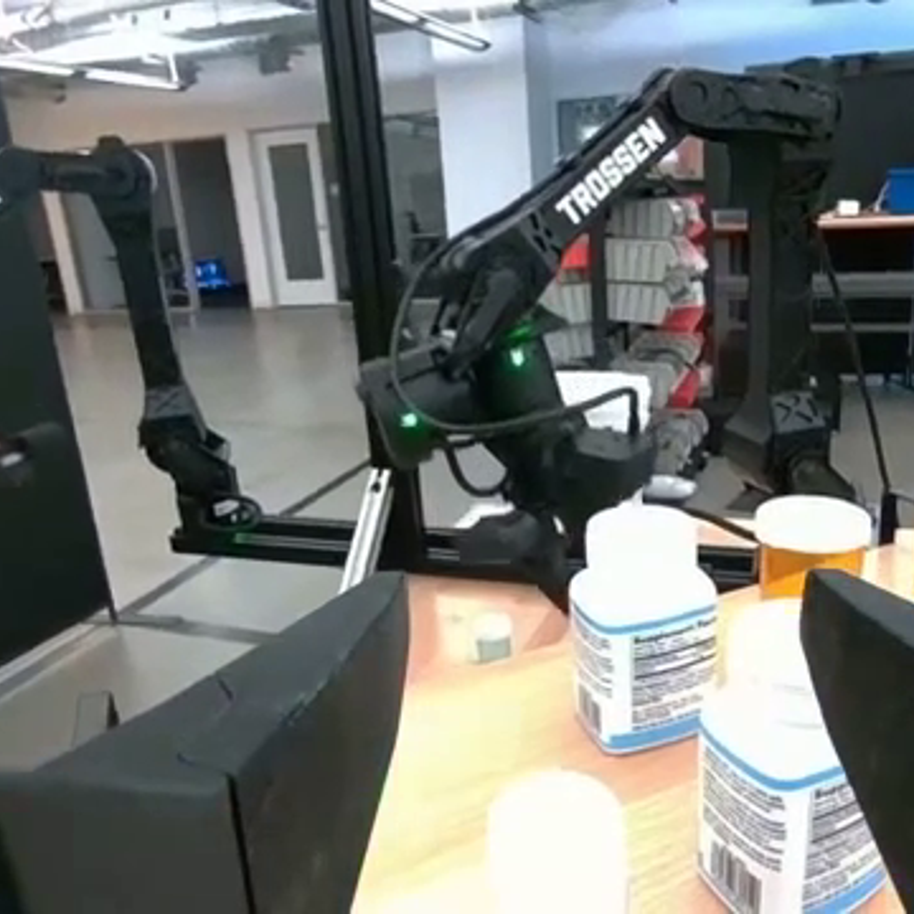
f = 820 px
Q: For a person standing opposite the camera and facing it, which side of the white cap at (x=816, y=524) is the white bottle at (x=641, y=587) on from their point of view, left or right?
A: right
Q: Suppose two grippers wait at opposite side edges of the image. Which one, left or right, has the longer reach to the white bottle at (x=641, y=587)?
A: left
